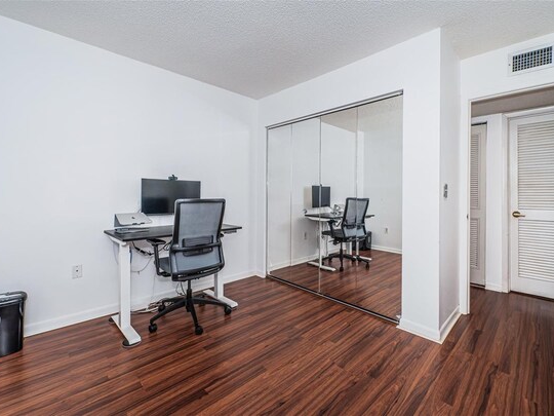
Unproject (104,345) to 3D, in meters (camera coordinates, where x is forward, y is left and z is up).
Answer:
(2.22, 1.42, -1.13)

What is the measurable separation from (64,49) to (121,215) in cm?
157

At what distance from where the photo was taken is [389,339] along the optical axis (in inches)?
89.6

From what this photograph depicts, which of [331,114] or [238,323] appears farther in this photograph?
[331,114]

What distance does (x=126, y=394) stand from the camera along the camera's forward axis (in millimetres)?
1678

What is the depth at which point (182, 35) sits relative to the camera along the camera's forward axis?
7.86 feet

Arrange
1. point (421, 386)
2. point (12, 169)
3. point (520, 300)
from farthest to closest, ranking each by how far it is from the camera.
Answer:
point (520, 300)
point (12, 169)
point (421, 386)

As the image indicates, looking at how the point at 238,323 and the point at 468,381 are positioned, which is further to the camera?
the point at 238,323

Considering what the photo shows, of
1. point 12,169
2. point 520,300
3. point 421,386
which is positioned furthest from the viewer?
point 520,300

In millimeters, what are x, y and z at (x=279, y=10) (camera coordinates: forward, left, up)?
(2041, -21, 1499)

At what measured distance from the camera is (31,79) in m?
2.33

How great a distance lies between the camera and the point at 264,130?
399cm

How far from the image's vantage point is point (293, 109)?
3.50 m

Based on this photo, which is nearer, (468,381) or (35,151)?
(468,381)

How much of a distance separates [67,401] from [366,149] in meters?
3.11

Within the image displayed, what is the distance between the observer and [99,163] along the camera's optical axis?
2.67 metres

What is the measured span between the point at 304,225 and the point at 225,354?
79.7 inches

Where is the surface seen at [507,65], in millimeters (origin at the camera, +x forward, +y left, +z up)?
(2460, -2143, 1326)

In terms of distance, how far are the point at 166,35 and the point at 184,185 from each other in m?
1.44

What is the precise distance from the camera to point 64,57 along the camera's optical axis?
2.47 meters

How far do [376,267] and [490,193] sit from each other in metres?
1.92

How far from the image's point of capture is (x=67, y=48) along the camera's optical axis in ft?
8.14

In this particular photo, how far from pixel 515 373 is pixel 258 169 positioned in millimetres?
3392
